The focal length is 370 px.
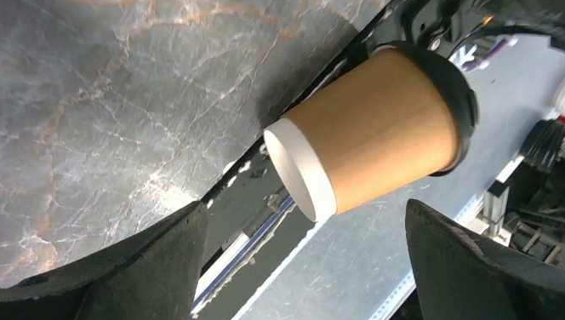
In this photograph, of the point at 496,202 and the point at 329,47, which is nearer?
the point at 329,47

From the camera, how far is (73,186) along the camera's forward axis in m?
0.17

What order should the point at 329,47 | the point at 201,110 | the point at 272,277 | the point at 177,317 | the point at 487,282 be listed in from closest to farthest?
the point at 487,282 → the point at 177,317 → the point at 201,110 → the point at 329,47 → the point at 272,277

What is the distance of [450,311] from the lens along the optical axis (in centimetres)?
9.7

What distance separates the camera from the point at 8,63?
0.14m

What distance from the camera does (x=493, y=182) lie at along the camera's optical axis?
0.64m

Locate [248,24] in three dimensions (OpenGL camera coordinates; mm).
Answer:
(-17, 67, -183)

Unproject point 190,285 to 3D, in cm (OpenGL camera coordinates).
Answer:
(-3.1, -4.3, -12.8)

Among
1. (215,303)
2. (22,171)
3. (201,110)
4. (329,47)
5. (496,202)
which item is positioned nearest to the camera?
(22,171)

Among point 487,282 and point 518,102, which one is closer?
point 487,282

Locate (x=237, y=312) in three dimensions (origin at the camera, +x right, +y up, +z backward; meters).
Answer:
(-0.037, -0.130, -0.315)

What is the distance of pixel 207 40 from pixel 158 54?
23 mm

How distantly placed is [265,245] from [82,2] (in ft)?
0.66

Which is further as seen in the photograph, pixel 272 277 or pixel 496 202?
pixel 496 202

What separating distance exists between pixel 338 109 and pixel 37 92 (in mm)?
130

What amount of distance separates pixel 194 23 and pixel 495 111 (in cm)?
43.2

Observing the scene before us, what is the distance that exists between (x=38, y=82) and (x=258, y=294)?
0.24 metres

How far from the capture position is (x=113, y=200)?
0.620ft

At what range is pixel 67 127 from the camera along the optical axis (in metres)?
0.16

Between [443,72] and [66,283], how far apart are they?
0.19 meters

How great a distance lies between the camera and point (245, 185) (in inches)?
9.55

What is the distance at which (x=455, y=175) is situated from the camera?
0.49 meters

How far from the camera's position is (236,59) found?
0.19 metres
